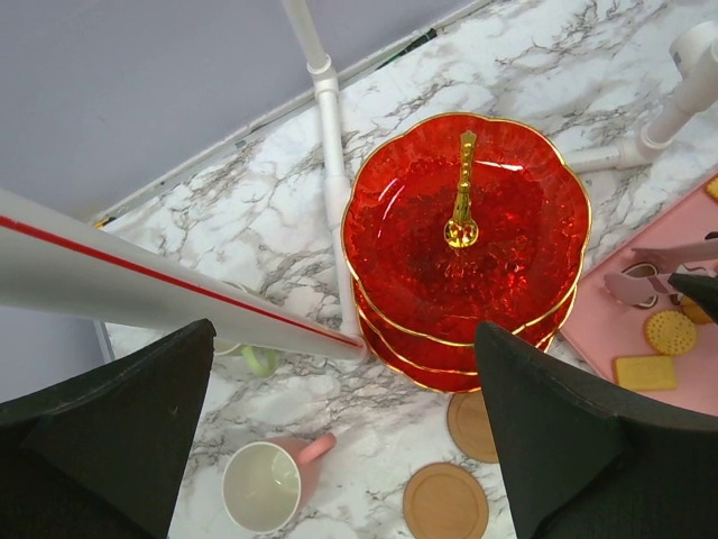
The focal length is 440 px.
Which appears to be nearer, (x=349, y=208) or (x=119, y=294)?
(x=119, y=294)

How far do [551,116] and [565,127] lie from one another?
2.3cm

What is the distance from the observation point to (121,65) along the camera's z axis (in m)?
0.477

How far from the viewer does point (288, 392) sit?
53.6cm

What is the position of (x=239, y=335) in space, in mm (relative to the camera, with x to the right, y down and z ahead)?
(-56, 27, 200)

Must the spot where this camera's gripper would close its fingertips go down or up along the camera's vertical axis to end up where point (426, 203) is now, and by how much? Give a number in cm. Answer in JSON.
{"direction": "up", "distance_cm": 6.9}

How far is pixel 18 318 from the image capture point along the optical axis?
1.785 ft

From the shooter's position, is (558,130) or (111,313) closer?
(111,313)

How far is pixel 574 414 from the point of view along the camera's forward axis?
7.9 cm

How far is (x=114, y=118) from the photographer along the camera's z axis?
53.3cm

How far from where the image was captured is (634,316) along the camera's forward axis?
0.476 m

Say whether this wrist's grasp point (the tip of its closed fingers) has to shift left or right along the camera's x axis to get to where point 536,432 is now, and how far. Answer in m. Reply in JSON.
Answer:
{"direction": "right", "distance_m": 0.045}

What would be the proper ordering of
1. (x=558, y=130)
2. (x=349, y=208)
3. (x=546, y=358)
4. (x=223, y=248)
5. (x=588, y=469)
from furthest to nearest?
1. (x=223, y=248)
2. (x=558, y=130)
3. (x=349, y=208)
4. (x=546, y=358)
5. (x=588, y=469)

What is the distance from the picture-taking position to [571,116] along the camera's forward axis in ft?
1.791

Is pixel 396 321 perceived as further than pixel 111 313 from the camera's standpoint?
Yes

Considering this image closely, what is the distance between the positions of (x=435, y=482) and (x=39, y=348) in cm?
51.2

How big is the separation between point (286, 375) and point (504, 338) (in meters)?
0.451

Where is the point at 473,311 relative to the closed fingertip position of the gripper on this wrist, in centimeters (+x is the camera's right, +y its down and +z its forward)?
(7.9, 0.5, 13.9)

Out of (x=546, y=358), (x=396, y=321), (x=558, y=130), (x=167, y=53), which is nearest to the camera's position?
(x=546, y=358)

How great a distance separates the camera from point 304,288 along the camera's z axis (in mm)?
563

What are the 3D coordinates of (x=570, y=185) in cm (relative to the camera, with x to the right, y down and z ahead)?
(13.3, -5.7, 27.9)

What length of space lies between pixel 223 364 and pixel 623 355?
46.8 centimetres

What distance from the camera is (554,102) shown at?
1.818 ft

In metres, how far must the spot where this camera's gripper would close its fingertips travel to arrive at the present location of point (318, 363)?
0.401

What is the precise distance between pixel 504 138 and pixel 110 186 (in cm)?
57.2

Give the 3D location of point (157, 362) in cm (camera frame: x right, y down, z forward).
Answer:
(-5.1, 2.2, 10.9)

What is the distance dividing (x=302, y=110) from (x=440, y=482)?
515 millimetres
